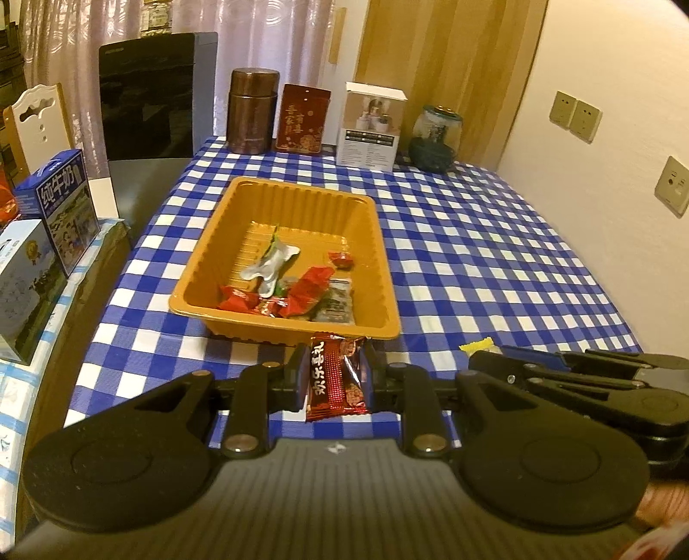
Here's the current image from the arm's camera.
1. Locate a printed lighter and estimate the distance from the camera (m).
I can't see the printed lighter here.
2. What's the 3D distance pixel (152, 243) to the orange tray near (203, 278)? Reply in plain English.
A straight line from pixel (152, 243) to the orange tray near (203, 278) would be 0.165 m long.
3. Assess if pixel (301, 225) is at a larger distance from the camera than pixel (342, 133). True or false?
False
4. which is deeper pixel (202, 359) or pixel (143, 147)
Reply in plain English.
Of the pair pixel (202, 359) and pixel (143, 147), the one farther out is pixel (143, 147).
